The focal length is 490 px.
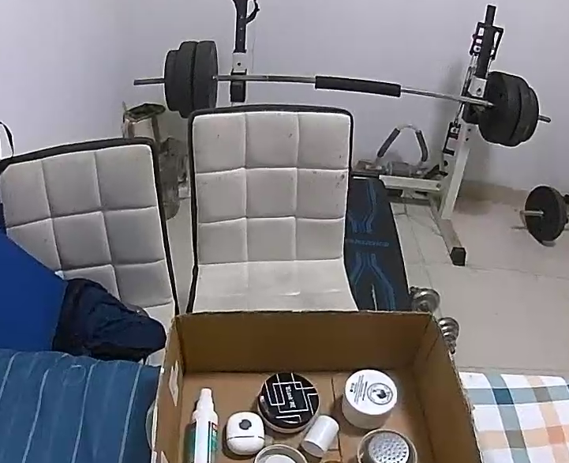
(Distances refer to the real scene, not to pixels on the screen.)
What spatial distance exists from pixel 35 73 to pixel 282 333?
102.8 cm

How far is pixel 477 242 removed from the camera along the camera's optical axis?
7.187 ft

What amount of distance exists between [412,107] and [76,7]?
148.0 cm

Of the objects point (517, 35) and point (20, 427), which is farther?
point (517, 35)

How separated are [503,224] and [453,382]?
2.085 meters

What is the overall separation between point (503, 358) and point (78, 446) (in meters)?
1.537

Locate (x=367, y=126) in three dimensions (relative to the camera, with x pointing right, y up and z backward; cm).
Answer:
(38.0, 49.9, -221.4)

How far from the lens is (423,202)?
7.976ft

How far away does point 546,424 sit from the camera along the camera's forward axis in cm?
57.6

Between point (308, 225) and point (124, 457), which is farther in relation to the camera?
point (308, 225)

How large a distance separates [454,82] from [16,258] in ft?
6.526

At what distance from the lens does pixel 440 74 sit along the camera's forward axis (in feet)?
6.964

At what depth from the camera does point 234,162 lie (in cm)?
116.2

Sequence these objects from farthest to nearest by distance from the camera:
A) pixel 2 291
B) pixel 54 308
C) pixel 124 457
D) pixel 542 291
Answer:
pixel 542 291 → pixel 54 308 → pixel 2 291 → pixel 124 457

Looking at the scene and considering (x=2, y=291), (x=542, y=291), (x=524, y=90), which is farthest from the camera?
(x=542, y=291)

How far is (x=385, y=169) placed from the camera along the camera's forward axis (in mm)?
2328

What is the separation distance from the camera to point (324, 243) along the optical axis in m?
1.292

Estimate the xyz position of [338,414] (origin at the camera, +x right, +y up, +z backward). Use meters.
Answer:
(0.070, -0.229, -0.580)

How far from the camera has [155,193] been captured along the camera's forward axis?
102.6 centimetres

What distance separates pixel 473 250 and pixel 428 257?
10.29 inches

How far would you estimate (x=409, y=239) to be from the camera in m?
2.159

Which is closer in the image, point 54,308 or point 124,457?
point 124,457

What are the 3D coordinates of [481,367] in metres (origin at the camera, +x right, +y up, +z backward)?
(0.701, -0.448, -1.565)
